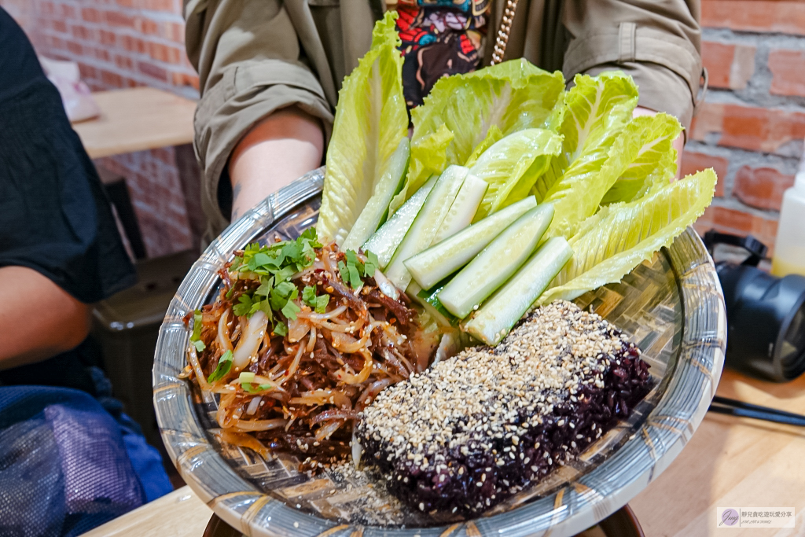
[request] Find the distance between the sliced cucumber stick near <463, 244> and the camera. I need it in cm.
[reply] 41.4 cm.
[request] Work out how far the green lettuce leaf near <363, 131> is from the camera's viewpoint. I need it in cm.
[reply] 48.1 cm.
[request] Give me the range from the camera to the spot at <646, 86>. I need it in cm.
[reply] 47.6 cm.
